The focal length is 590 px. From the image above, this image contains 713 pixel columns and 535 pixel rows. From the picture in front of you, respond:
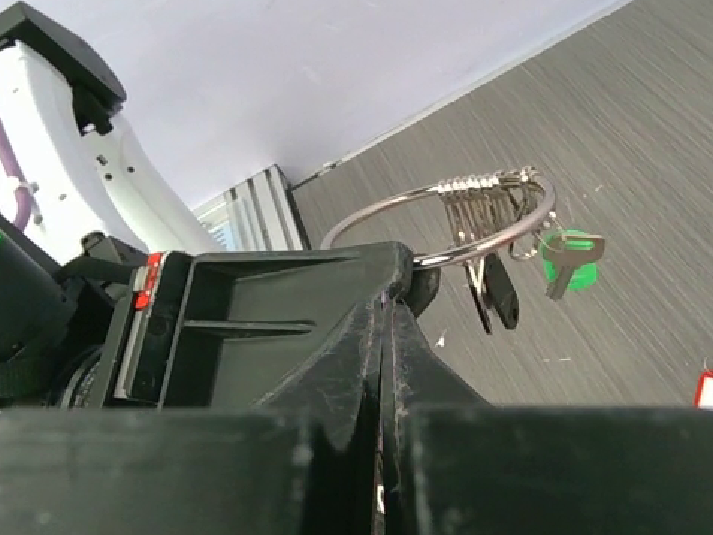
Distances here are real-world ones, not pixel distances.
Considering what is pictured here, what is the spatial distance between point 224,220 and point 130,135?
37.0cm

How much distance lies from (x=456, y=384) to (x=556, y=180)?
628 mm

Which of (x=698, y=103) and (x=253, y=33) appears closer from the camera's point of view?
(x=698, y=103)

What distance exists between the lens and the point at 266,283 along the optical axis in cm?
19.6

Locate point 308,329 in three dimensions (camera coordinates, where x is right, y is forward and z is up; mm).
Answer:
(-14, 175, -18)

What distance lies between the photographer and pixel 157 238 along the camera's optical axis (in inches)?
20.13

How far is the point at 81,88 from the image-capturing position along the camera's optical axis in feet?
1.470

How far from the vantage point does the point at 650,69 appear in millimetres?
691

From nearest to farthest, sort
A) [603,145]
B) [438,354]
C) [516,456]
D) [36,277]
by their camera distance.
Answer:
[516,456], [36,277], [438,354], [603,145]

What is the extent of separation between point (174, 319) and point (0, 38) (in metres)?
0.311

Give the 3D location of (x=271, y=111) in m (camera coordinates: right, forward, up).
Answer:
(-0.117, 0.812, 0.216)

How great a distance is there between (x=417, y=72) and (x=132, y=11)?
37.7 centimetres

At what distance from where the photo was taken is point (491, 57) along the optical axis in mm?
839

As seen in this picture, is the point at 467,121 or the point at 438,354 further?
the point at 467,121

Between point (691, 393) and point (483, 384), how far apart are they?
186 mm

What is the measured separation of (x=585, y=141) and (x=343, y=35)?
0.336 m

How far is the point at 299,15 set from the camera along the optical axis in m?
0.720

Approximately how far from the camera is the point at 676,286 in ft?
1.804

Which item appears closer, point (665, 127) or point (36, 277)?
point (36, 277)

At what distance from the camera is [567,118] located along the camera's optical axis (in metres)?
0.706

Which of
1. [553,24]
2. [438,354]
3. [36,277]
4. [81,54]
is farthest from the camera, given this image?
[553,24]

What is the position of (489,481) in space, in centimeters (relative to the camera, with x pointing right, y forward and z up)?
(0.7, 3.2, -1.2)

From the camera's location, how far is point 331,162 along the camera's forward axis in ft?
2.961
